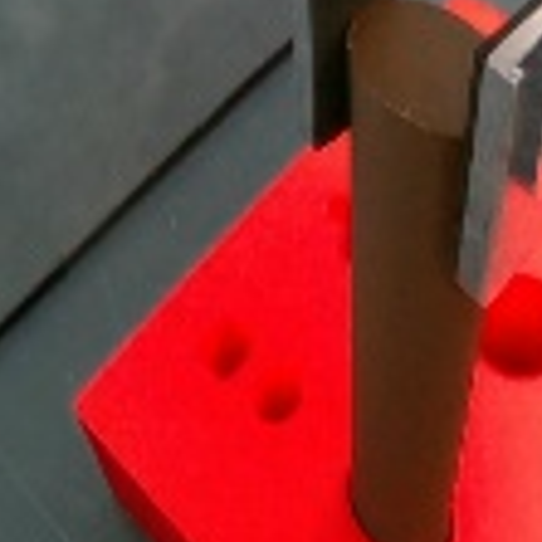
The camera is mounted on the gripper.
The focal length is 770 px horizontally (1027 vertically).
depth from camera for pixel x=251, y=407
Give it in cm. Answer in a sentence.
Measured from the camera, pixel x=251, y=407 is 26.6 cm away.

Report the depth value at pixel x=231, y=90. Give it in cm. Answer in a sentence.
Pixel x=231, y=90 has a depth from the camera of 41.5 cm.

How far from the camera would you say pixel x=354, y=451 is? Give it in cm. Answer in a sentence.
The camera is separated from pixel x=354, y=451 by 22.1 cm.

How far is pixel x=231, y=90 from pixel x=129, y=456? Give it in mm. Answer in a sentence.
Pixel x=231, y=90 and pixel x=129, y=456 sit about 195 mm from each other.

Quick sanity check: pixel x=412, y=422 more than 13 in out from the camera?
No.

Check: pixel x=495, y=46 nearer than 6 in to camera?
Yes.

